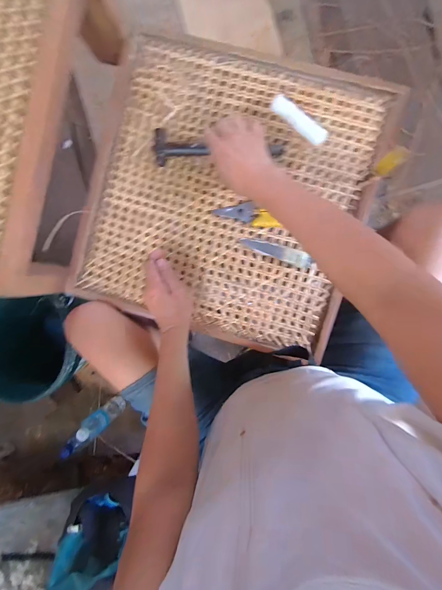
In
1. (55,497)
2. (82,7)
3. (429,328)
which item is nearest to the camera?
(429,328)

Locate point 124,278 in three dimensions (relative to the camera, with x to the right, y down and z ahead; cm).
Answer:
(-17.7, -3.0, 52.1)

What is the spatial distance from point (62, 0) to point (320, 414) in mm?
592

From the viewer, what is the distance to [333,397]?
33.6 cm

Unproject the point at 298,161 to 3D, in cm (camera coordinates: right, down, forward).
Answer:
(13.2, -22.5, 47.9)

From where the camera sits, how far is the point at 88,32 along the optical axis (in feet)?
1.612

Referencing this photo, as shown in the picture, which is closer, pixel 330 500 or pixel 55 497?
pixel 330 500

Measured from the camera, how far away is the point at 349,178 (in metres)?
0.472

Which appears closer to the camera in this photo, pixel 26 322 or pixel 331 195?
pixel 331 195

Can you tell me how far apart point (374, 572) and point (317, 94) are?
1.900ft

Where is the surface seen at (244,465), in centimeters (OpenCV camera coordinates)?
(2.5, 17.6, 29.3)

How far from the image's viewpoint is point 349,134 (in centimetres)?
47.0

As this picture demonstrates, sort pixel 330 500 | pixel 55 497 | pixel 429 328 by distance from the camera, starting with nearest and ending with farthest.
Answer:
pixel 330 500 → pixel 429 328 → pixel 55 497

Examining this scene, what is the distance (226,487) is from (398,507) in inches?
5.88

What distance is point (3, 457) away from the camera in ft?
4.706

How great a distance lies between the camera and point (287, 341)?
0.503 metres

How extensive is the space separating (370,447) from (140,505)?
25.9 centimetres

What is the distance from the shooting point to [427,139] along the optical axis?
88.8cm

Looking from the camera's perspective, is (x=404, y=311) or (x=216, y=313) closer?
(x=404, y=311)

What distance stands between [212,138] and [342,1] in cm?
93.7

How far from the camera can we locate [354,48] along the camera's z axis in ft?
2.925

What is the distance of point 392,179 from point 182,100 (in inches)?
29.58

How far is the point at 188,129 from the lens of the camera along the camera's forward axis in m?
0.487
